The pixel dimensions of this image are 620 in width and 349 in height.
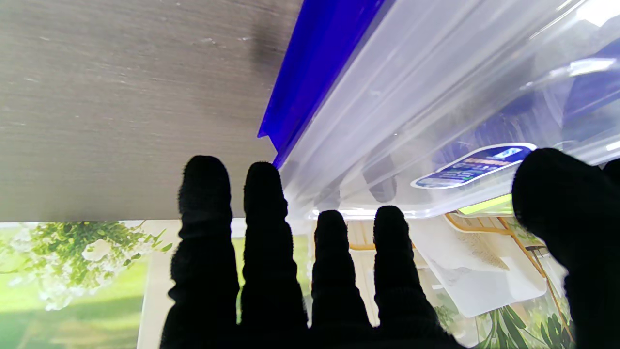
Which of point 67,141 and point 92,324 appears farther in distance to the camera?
point 92,324

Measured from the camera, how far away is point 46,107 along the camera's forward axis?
15.7 cm

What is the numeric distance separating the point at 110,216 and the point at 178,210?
89 millimetres

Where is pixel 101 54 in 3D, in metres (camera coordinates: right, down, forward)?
(-0.105, -0.058, 0.128)

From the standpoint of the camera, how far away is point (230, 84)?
15.7cm

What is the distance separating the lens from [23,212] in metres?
0.313

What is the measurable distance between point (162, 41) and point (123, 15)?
0.017 m

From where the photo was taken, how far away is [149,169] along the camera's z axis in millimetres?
245

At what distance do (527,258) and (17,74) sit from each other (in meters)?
0.818

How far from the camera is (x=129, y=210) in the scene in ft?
1.136

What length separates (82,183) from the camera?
25.8 centimetres

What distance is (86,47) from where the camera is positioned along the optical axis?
124 millimetres

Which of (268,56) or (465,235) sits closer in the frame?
(268,56)

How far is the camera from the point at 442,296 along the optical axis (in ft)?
1.625

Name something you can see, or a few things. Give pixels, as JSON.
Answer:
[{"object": "blue clip", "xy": [315, 72]}]

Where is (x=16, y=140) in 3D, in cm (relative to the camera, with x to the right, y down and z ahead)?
(-21.2, -2.2, 18.3)

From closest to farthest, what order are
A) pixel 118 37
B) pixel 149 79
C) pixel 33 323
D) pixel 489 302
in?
pixel 118 37 → pixel 149 79 → pixel 33 323 → pixel 489 302
